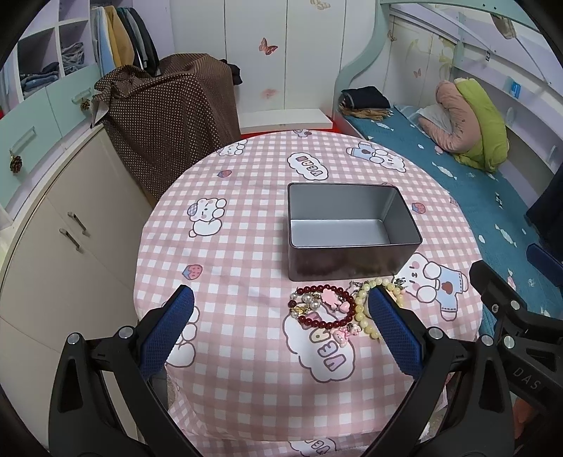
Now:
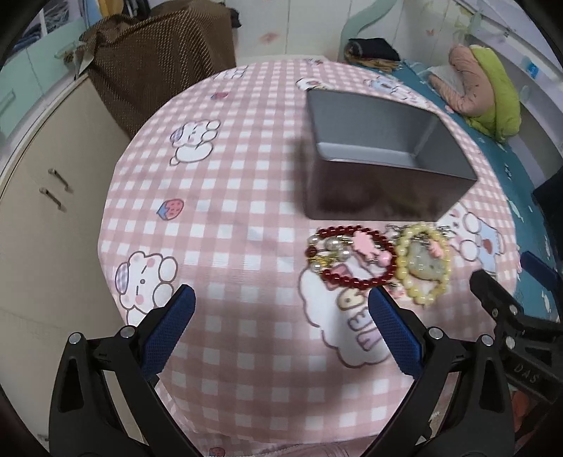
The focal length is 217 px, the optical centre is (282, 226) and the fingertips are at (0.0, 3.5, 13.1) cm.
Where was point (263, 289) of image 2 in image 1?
[259, 328]
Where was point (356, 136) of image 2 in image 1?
[330, 213]
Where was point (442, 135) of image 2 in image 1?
[399, 205]
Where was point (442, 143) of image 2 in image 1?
[399, 212]
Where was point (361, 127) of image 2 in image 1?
[333, 206]
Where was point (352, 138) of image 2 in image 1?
[327, 214]
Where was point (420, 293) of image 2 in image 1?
[374, 330]
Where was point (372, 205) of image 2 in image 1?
[339, 268]
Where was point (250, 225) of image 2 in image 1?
[250, 286]
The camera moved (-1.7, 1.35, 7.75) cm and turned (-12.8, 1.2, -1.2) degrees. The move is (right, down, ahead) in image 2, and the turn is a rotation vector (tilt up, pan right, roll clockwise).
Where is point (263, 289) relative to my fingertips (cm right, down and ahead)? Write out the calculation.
Same point in image 1: (259, 328)
Lens distortion: too large to triangulate
Depth by eye: about 14.8 cm
Right of the camera = (x - centre x) * depth / focal length = (263 - 282) * 14.8 / 217 = -1.3 cm
Down from the camera = (y - centre y) * depth / focal length = (289 - 226) * 14.8 / 217 = 4.3 cm
Offset = (right, down, depth) - fingertips = (-1.3, 4.3, 14.8) - (0.0, 3.5, 13.1) = (-1.3, 0.8, 1.7) cm
Between the fingers? maybe
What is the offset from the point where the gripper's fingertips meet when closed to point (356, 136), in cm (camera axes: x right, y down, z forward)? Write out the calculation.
Same point in image 1: (330, 213)
Lens distortion: too large to triangulate
Depth by eye: about 20.5 cm
Right of the camera: about 7.8 cm
Down from the camera: about -9.5 cm
Offset = (right, down, depth) - fingertips = (7.8, -9.5, 20.5) - (0.0, 3.5, 13.1) = (7.8, -13.0, 7.4) cm
Between the fingers? no
